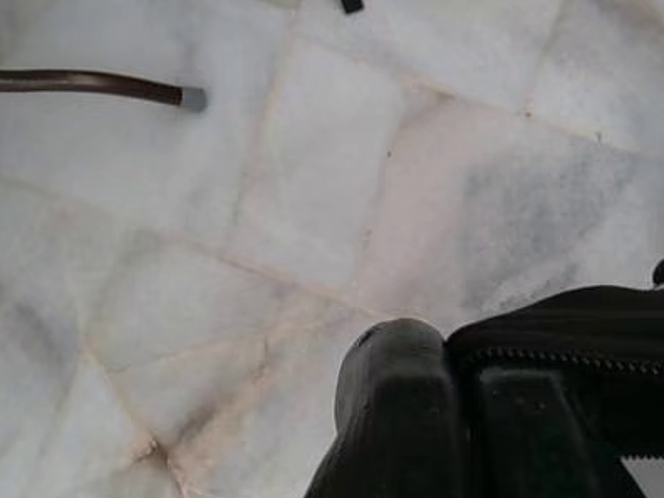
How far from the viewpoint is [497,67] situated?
2.357ft

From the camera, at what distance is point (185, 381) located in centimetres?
72.8

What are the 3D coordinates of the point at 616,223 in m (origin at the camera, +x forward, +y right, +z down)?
(0.670, 0.291, -0.026)

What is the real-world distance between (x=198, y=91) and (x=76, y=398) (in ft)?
1.180

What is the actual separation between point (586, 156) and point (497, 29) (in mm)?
167

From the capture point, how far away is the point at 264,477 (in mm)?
694

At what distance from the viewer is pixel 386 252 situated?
710mm

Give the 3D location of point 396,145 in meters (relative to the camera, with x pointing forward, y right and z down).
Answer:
(0.725, 0.070, -0.109)

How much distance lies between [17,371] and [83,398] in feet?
0.274

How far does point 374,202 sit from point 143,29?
0.337 m

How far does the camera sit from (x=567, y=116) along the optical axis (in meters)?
0.697

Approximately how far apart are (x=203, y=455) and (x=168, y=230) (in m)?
0.244

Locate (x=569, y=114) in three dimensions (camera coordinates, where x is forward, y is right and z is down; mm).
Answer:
(697, 248, -140)

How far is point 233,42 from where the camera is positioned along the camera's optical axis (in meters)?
0.780

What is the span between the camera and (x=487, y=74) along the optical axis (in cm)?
71.9

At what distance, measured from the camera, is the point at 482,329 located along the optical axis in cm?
8.4

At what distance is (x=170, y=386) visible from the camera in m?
0.731

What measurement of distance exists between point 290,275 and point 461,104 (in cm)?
25.5
